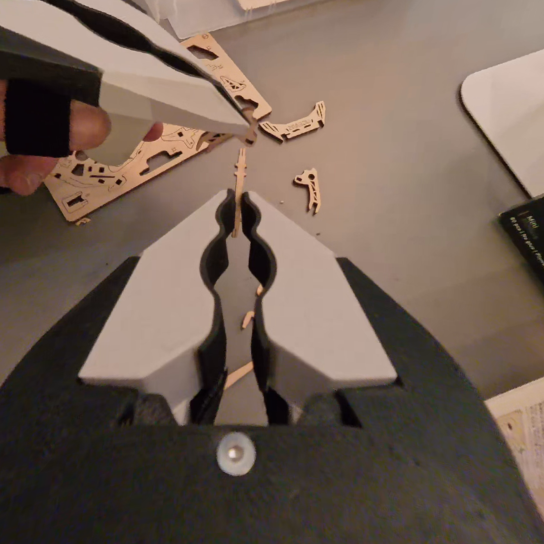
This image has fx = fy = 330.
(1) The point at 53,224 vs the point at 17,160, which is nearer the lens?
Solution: The point at 17,160.
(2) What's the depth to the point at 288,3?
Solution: About 269 mm.
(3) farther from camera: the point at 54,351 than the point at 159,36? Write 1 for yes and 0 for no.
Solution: 0
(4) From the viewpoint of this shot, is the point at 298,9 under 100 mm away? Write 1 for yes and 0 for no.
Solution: 0
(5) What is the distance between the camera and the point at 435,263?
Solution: About 250 mm.
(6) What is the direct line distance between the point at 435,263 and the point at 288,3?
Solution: About 255 mm.
